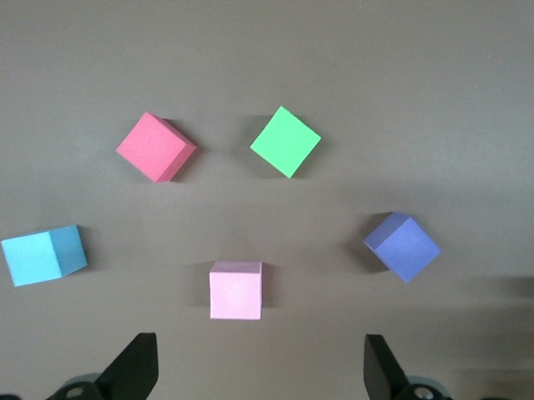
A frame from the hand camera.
**Is the horizontal gap from the pink block @ (153, 145) to the left edge bigger than half the image width?**
No.

**If the purple block @ (400, 242) were knocked directly away from the pink block @ (153, 145), would it slide toward the left or right edge of the picture?**
Right.

**A tray lid slides in from the camera's right side. Which is hidden last: the green block @ (286, 140) or the purple block @ (400, 242)?**
The green block.

**Going from the bottom of the image toward the top, which do you get to later: the purple block @ (400, 242) or the green block @ (286, 140)?**
The green block.

